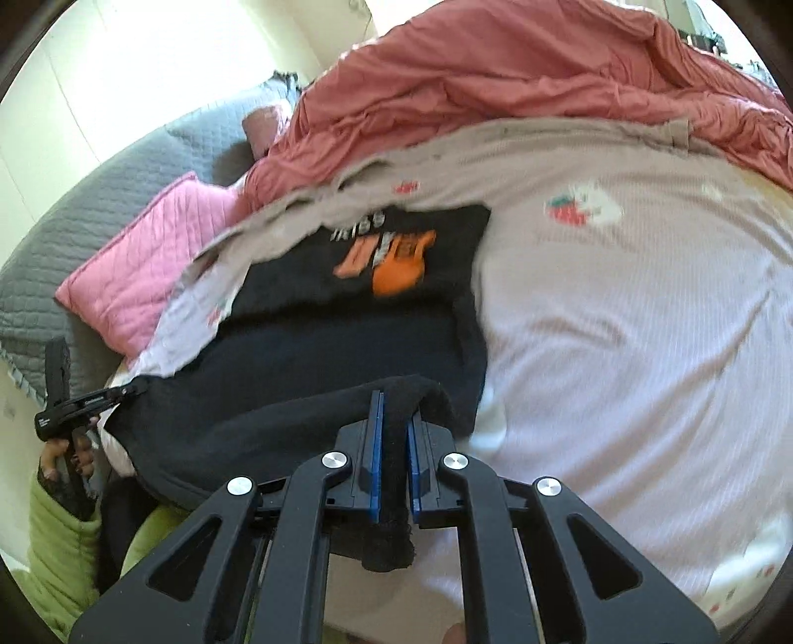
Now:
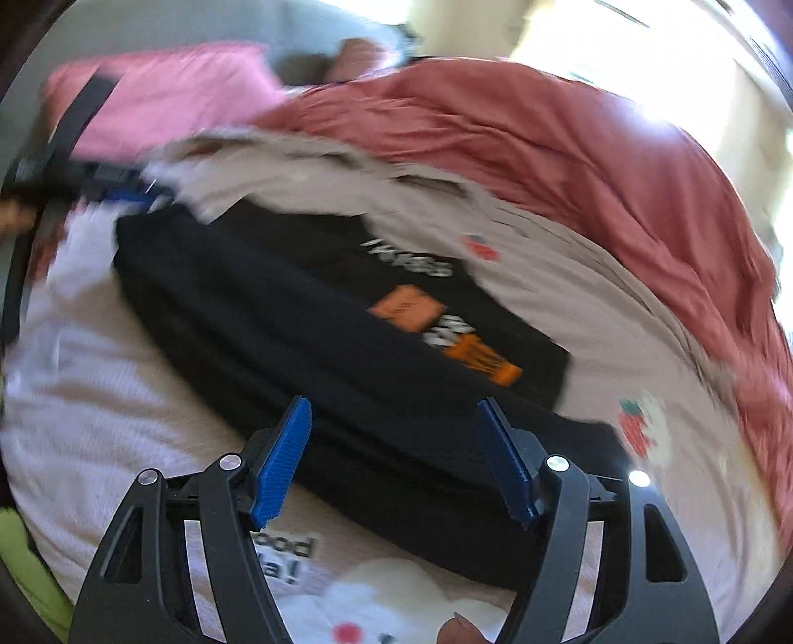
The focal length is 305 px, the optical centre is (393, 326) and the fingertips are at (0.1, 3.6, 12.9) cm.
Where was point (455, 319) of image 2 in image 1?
[387, 235]
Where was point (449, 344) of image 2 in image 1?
[384, 254]
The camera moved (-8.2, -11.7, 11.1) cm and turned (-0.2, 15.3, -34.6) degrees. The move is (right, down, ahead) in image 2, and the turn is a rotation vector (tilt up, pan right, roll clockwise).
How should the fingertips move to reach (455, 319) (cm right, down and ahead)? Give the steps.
In image 1: (387, 235)
Lens distortion: small
Corrected for the turn = (387, 235) rotated by (0.2, -15.3, 34.6) degrees = (364, 221)
Disparity in y = 221 - 319 = -98 px
Pixels from centre = 221 - 326 = -105 px
Depth = (focal length * move down - pixels from centre * move ahead) / disparity = (305 * (-11.7) - (-105) * 11.1) / (-98) = (-3568.5 - (-1165.5)) / (-98) = -2403 / (-98) = 24.5 cm
Right of the camera = (x - centre x) * depth / focal length = (455 - 393) * 24.5 / 305 = 5.0 cm
Down from the camera = (y - centre y) * depth / focal length = (319 - 326) * 24.5 / 305 = -0.6 cm
From the fingertips = (right, down, depth) - fingertips = (5.0, -0.6, 24.5) - (0.1, 3.6, 12.9) = (4.9, -4.2, 11.6) cm
Would closing now pinch that exact spot? no
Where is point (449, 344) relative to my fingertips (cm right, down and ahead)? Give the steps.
In image 1: (384, 254)
Lens distortion: small
Corrected for the turn = (384, 254) rotated by (0.2, -15.3, 34.6) degrees = (350, 235)
Disparity in y = 235 - 344 = -109 px
Pixels from centre = 235 - 326 = -91 px
Depth = (focal length * move down - pixels from centre * move ahead) / disparity = (305 * (-11.7) - (-91) * 11.1) / (-109) = (-3568.5 - (-1010.1)) / (-109) = -2558.4 / (-109) = 23.5 cm
Right of the camera = (x - centre x) * depth / focal length = (449 - 393) * 23.5 / 305 = 4.3 cm
Down from the camera = (y - centre y) * depth / focal length = (344 - 326) * 23.5 / 305 = 1.4 cm
From the fingertips = (right, down, depth) - fingertips = (4.3, 1.4, 23.5) - (0.1, 3.6, 12.9) = (4.2, -2.2, 10.6) cm
Would closing now pinch that exact spot? no
